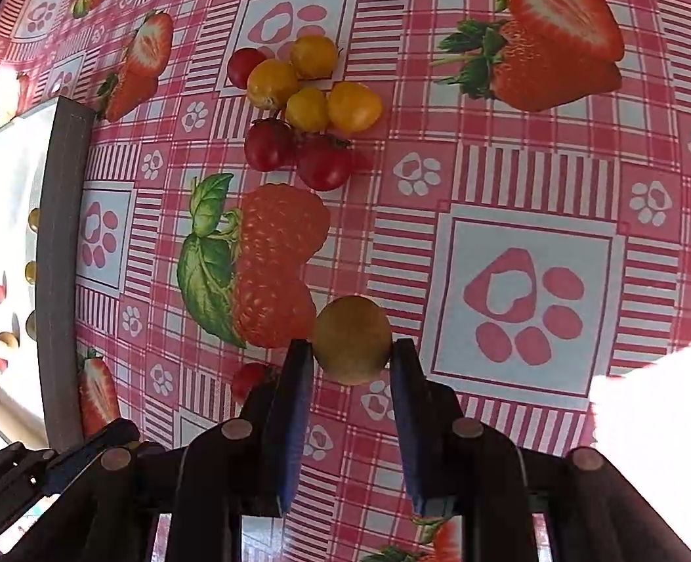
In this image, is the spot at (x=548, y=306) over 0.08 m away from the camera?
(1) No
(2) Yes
2
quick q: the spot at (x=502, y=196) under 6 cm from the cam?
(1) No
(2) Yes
1
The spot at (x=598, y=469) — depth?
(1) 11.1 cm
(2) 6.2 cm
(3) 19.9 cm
2
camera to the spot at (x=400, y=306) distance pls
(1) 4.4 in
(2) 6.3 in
2
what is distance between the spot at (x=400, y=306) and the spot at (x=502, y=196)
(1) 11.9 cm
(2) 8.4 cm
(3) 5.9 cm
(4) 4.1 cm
3
